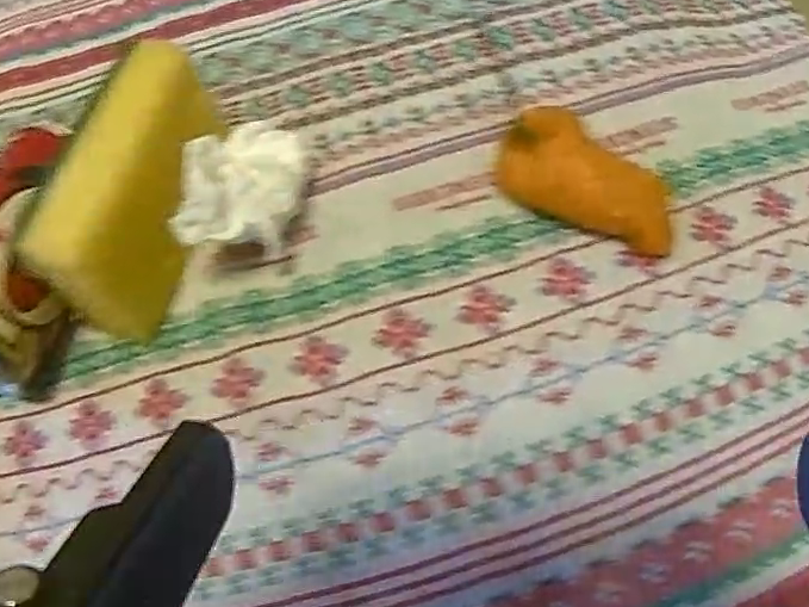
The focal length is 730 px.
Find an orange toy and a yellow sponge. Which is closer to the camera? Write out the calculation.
Orange toy: at (547, 167), depth ~ 24.1 cm
Yellow sponge: at (98, 237), depth ~ 18.7 cm
Compare the depths: 18.7 < 24.1
Closer: yellow sponge
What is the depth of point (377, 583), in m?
0.19
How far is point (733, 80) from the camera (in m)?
0.30
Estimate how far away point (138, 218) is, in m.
0.20
